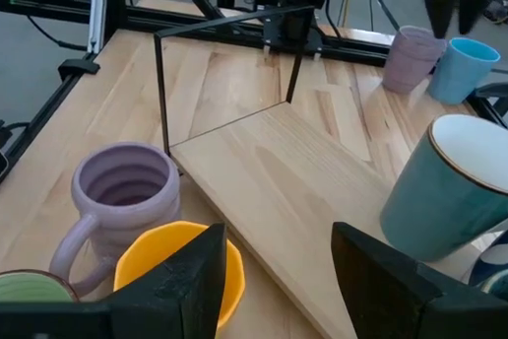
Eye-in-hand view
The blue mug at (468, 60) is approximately eighty-two millimetres in width.
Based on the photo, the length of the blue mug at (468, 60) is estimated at one hundred thirty millimetres.
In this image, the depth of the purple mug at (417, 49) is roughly five hundred seventy-three millimetres.
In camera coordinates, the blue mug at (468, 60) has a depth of five hundred seventy-nine millimetres.
